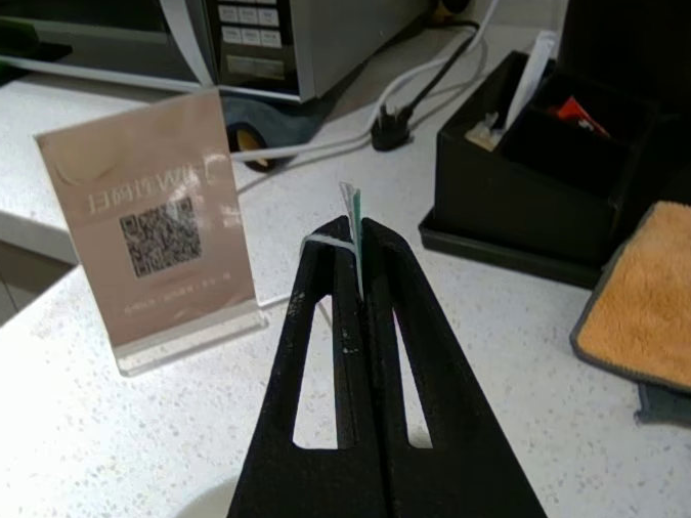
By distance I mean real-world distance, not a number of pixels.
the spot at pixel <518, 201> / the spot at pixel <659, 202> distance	11.8 centimeters
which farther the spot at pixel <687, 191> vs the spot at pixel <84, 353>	the spot at pixel <687, 191>
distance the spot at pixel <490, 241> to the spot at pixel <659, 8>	23.1 centimeters
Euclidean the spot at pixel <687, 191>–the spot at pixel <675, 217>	7.1 centimeters
